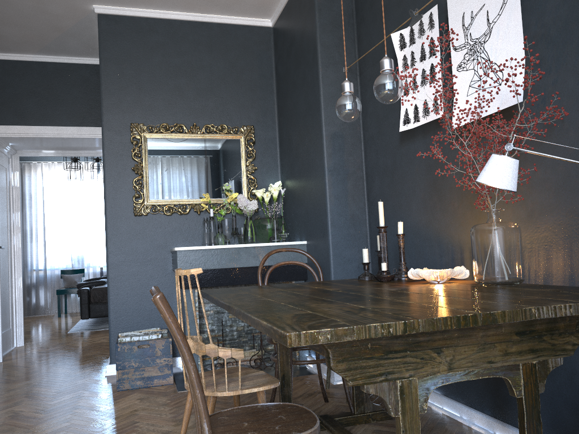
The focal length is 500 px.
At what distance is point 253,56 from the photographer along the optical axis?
450 cm

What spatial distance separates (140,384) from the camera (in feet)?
11.4

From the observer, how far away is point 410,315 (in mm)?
1215

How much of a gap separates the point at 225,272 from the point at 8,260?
3163mm

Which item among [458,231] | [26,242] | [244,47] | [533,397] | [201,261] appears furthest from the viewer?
[26,242]

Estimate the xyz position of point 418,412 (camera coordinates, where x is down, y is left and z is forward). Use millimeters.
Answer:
(495, -339, 1321)

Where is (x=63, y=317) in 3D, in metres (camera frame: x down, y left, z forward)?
(1.56, 3.80, 8.41)

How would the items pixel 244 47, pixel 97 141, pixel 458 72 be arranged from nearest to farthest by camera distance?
pixel 458 72 → pixel 244 47 → pixel 97 141

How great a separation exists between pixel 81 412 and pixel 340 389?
1589 millimetres

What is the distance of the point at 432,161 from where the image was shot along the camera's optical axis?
2725mm

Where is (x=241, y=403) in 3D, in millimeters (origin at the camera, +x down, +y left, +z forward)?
(1075, 287, 3012)

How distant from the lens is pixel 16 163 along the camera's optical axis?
577cm

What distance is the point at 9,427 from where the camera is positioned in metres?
2.81

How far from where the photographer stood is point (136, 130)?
13.6ft

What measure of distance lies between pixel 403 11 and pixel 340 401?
233 centimetres

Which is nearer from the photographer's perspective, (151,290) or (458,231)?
(151,290)

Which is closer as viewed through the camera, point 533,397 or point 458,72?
point 533,397

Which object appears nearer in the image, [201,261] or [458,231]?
[458,231]

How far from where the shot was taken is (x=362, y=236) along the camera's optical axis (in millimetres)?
3488

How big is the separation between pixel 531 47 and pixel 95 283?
633 cm

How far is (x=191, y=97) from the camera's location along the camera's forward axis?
4319mm

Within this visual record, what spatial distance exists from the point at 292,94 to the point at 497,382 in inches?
107

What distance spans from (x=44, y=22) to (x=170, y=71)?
1199 millimetres
